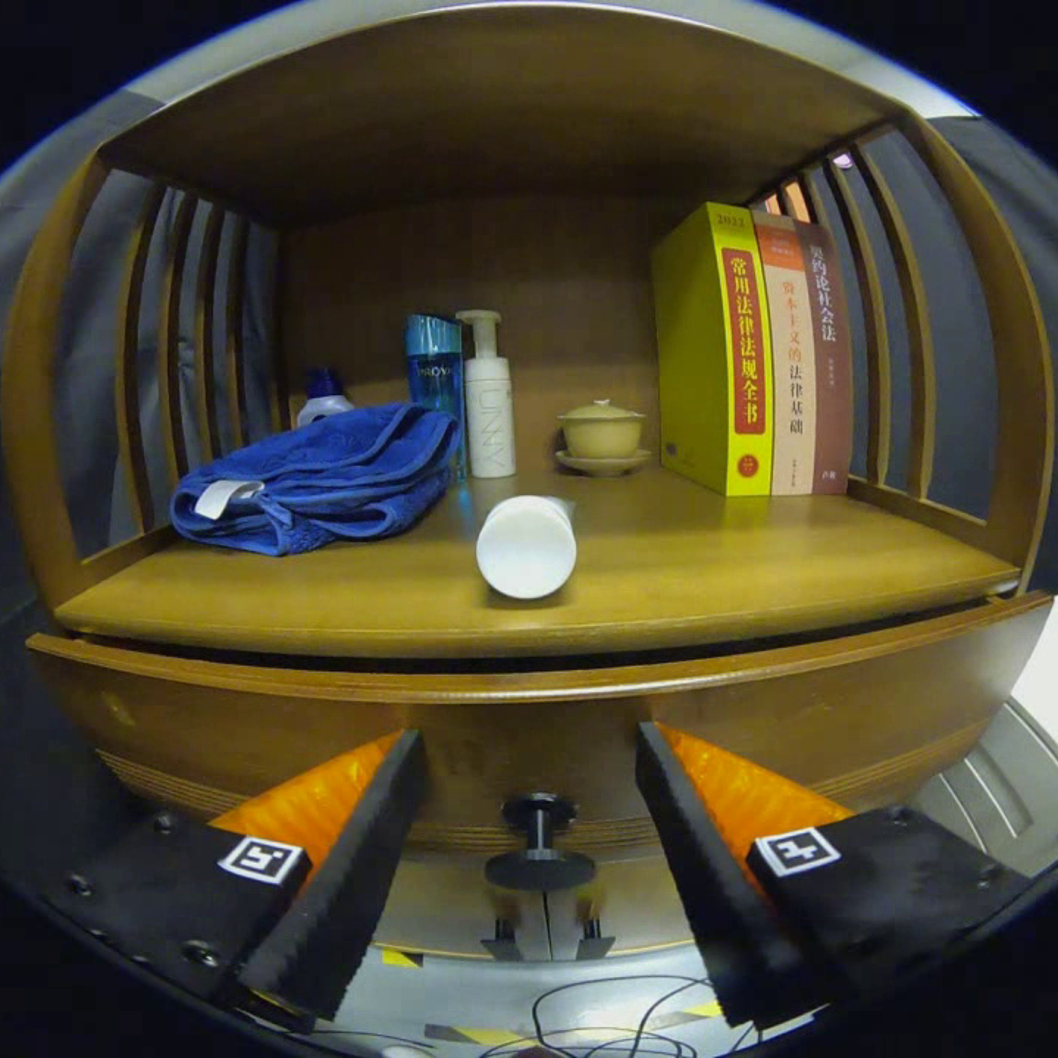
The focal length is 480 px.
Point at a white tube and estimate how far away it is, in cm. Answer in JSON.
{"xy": [528, 545], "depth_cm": 18.1}
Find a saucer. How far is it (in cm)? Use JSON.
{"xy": [604, 468], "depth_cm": 43.1}
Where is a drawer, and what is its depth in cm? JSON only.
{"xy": [535, 720], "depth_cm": 13.4}
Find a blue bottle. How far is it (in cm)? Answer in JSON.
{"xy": [432, 373], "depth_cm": 41.6}
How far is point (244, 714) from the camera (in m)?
0.136
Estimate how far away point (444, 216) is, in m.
0.426
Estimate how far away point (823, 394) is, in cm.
32.1
